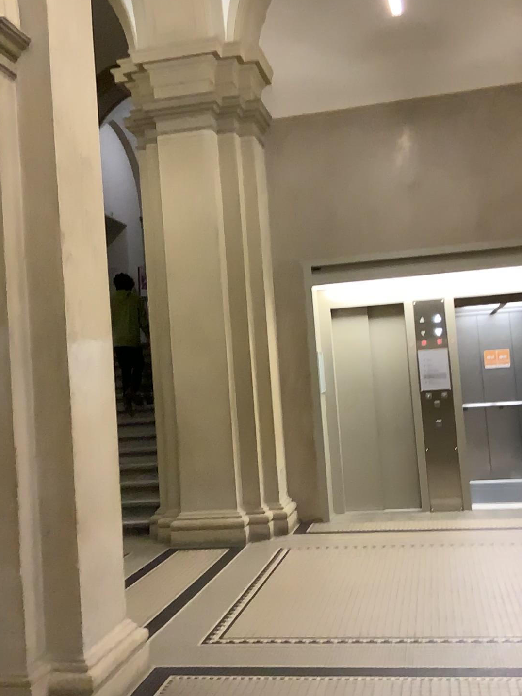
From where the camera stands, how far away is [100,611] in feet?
12.8

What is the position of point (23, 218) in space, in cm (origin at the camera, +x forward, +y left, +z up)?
(365, 112, 61)

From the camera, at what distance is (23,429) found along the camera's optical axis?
3528 mm

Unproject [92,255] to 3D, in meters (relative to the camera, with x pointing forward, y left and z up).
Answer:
(3.86, 0.84, 0.46)

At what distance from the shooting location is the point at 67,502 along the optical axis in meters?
3.66

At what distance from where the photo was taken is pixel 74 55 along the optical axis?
3901mm

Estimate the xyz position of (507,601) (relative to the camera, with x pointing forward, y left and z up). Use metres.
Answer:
(4.61, -1.46, -1.50)

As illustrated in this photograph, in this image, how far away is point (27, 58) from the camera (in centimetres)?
370

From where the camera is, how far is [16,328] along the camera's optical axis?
357 centimetres

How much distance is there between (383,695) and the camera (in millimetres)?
3542

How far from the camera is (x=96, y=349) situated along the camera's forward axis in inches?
151

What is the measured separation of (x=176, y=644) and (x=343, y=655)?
3.23 ft

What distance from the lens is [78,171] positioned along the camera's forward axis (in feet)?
12.5

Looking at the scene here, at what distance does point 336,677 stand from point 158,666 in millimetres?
964
